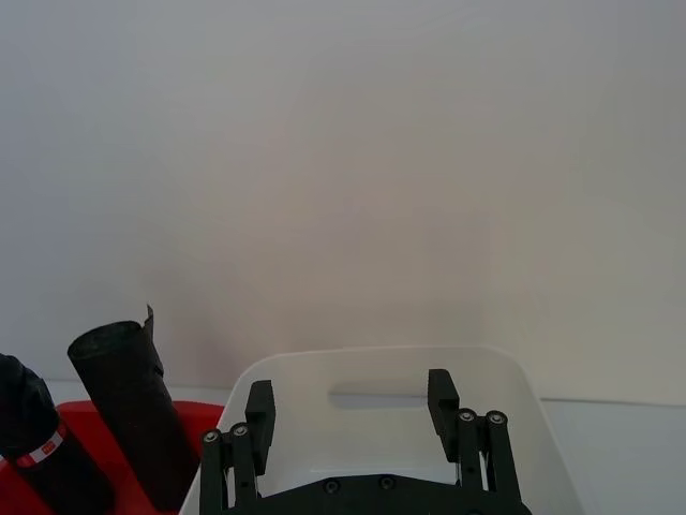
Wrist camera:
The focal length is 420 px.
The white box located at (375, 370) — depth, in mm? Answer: 312 millimetres.
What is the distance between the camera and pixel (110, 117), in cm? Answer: 32.4 centimetres.
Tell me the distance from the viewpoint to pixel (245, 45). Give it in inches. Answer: 11.1 inches.
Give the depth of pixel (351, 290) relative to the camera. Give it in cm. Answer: 36.5 centimetres.
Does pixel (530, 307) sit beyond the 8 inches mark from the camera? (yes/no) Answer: Yes.
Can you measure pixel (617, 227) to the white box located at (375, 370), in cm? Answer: 20.2 centimetres.
